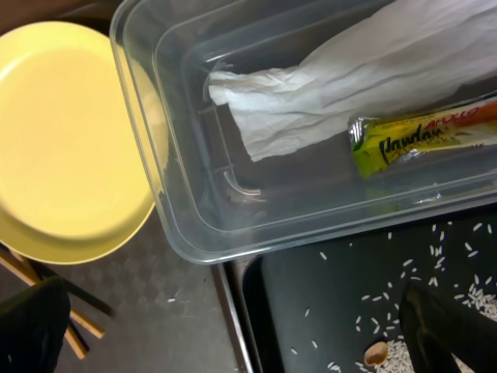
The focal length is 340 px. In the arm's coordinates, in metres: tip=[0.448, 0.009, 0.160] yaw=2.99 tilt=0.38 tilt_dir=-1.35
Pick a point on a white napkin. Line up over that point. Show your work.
White napkin: pixel (430, 46)
Spot straight below the gripper: (250, 249)
Offset right in the image ~ 0.106 m
Offset up in the image ~ 0.115 m
Image right, in the arm's axes = (cos(yaw), sin(yaw)) = (cos(2.99), sin(2.99)) = (-0.989, 0.151)
Image up, in the arm's axes = (-sin(yaw), cos(yaw)) = (-0.151, -0.989)
Move = offset right * image right + offset up * image up = 0.106 * (-0.989, 0.151) + 0.115 * (-0.151, -0.989) = (-0.122, -0.098) m
New position = tip + move = (0.448, 0.009) + (-0.122, -0.098) = (0.326, -0.089) m
Distance to move = sqrt((-0.122)**2 + (-0.098)**2) = 0.156 m
Already lined up (within 0.02 m)? 0.156 >= 0.02, so no
